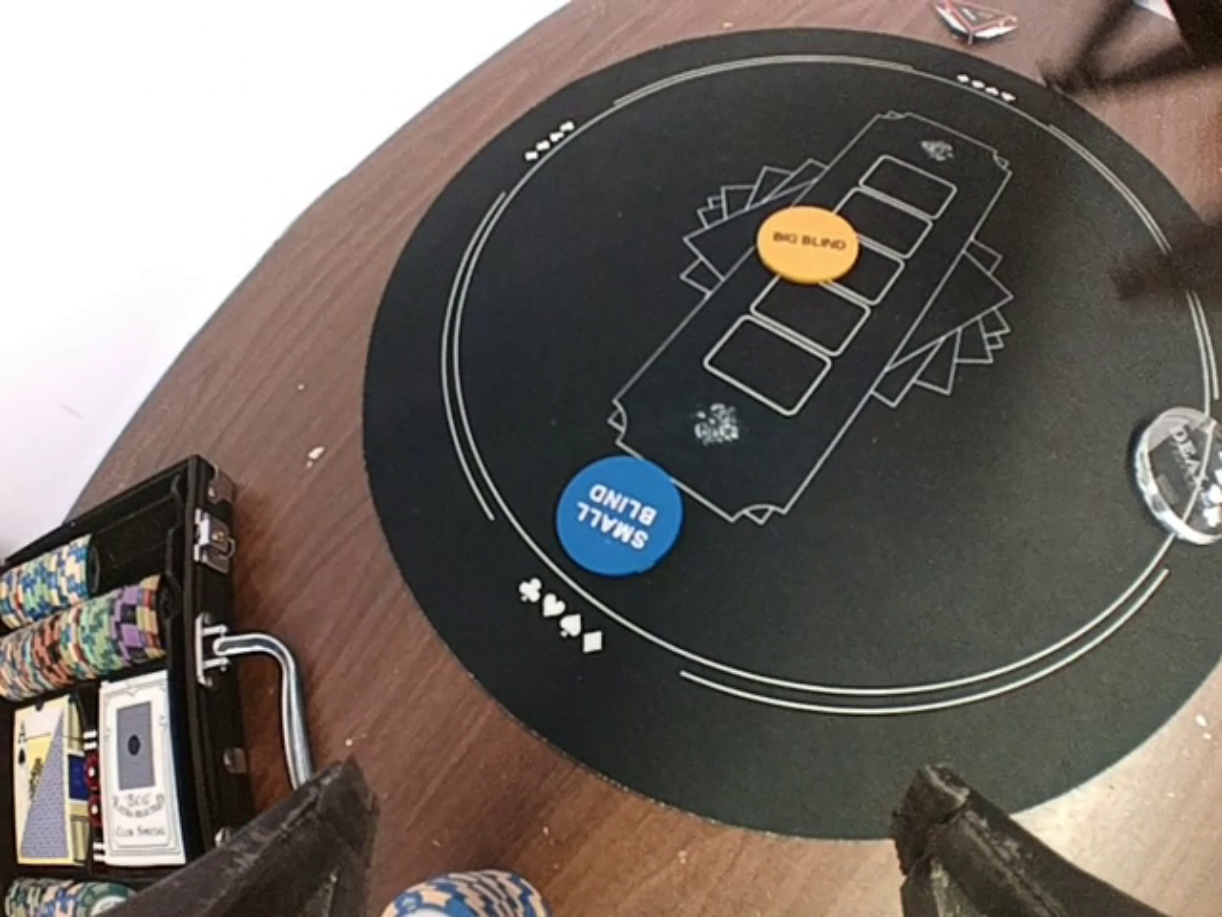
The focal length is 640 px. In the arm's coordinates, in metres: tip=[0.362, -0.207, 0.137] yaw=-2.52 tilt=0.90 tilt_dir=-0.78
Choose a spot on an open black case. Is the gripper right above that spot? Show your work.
Open black case: at (210, 629)
Going straight down, the gripper lands at: (707, 791)
Error right in the picture ≈ -0.209 m
Error up in the picture ≈ 0.050 m
Picture right, in the arm's axes = (cos(yaw), sin(yaw)) = (cos(-2.52), sin(-2.52)) = (-0.813, -0.582)
Picture up, in the arm's axes = (-sin(yaw), cos(yaw)) = (0.582, -0.813)
Move = error right × picture right + error up × picture up = -0.209 × (-0.813, -0.582) + 0.050 × (0.582, -0.813) = (0.199, 0.081) m
New position = tip + move = (0.362, -0.207) + (0.199, 0.081) = (0.561, -0.126) m
Distance to move = √(0.199² + 0.081²) = 0.215 m
Lined up (within 0.02 m)? 0.215 ≥ 0.02, so no
